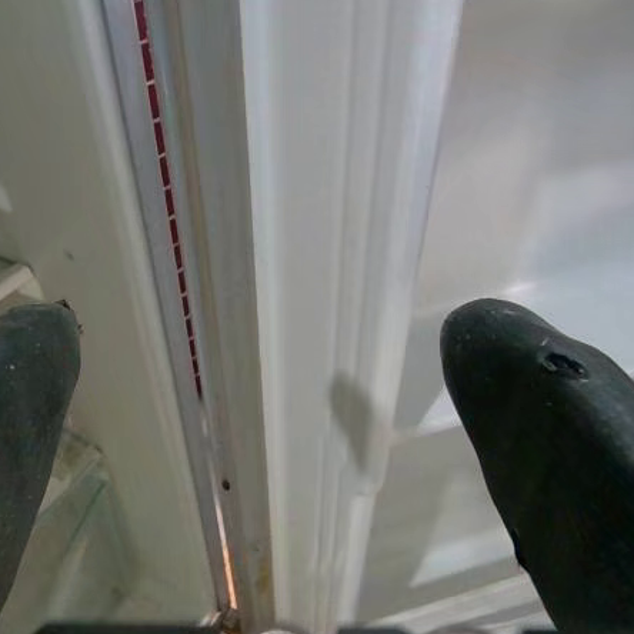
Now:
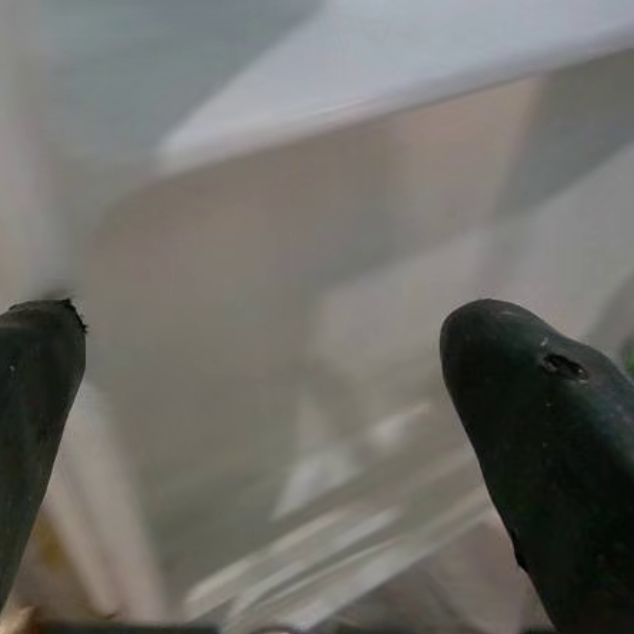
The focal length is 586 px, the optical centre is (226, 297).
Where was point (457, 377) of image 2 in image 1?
on the gripper
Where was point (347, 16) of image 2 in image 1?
hidden
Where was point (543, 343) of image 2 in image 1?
on the gripper
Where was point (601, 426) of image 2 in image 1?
on the gripper
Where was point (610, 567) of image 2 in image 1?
on the gripper
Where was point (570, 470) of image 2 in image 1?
on the gripper
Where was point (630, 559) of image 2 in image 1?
on the gripper
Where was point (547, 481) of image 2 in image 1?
on the gripper
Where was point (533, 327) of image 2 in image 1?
on the gripper
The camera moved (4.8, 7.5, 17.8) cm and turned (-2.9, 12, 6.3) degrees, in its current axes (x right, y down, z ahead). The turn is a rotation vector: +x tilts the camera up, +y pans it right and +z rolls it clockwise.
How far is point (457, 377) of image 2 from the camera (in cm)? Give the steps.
Same point in image 1: it moves with the camera, so can't triangulate
Estimated depth ≈ 9.9 cm
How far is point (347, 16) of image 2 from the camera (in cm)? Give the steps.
Same point in image 1: hidden, so can't triangulate
Estimated depth ≈ 15.3 cm
